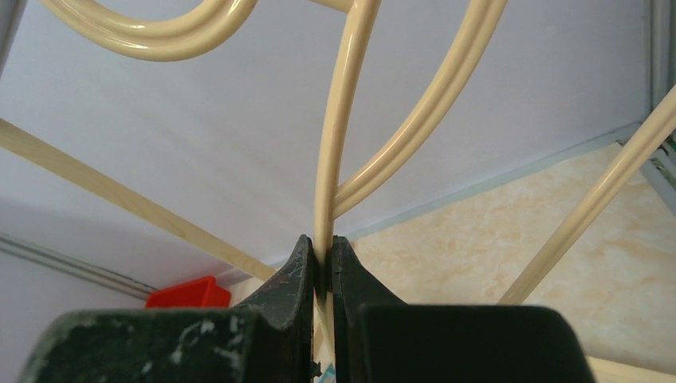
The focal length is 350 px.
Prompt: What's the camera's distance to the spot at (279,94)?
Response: About 0.502 metres from the camera.

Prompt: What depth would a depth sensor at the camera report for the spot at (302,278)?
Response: Close to 0.095 metres.

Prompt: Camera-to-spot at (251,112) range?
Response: Close to 0.528 metres.

